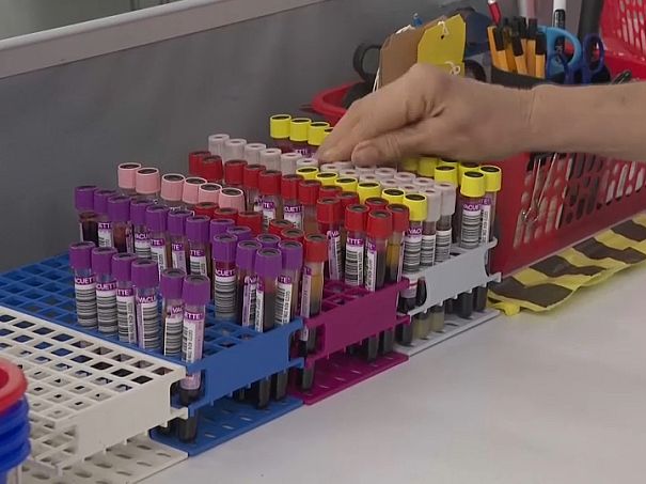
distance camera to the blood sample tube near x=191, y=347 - 113.6 cm.
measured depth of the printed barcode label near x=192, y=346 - 113.6 cm.
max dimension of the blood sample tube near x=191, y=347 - 9.8 cm.
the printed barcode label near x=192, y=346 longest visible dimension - 4.6 cm.
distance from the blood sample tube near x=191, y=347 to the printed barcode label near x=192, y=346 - 0.1 cm.
